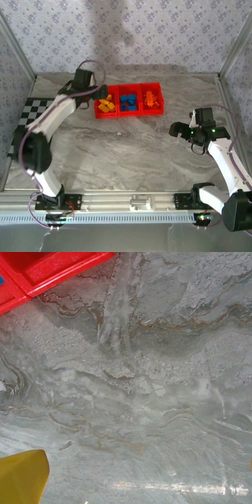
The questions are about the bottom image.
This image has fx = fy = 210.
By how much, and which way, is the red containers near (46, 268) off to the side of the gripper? 113 mm left.
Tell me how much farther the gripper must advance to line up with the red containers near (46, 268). 190 mm.
